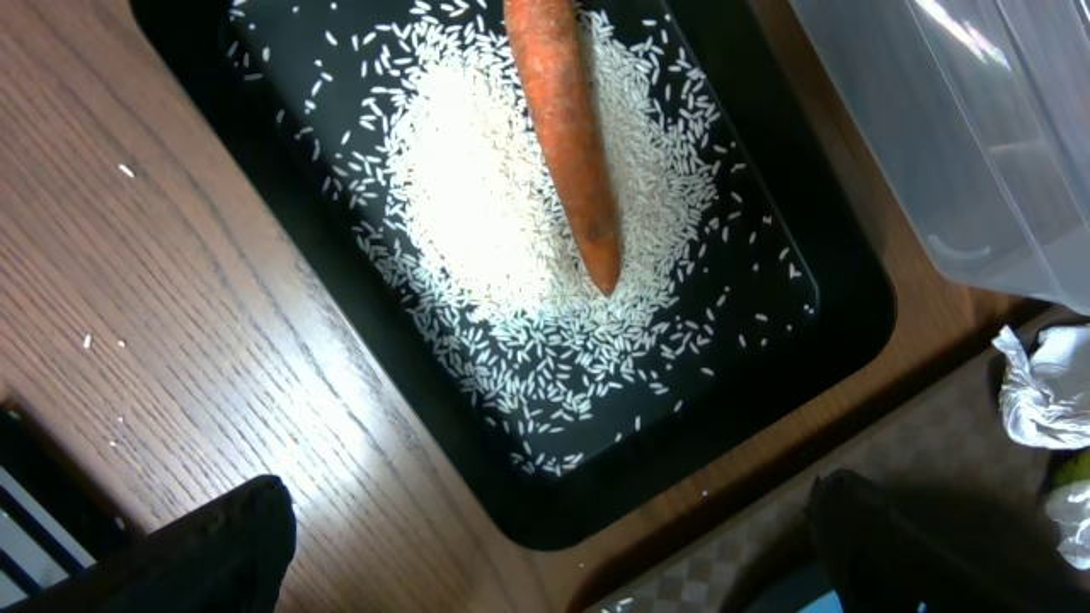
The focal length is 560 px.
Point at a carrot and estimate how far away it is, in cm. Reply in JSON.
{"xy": [542, 28], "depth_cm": 20.4}
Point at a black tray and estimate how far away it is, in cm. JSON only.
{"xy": [550, 509], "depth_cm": 25.2}
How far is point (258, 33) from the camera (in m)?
0.223
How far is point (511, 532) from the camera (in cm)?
22.6
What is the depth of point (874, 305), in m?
0.228
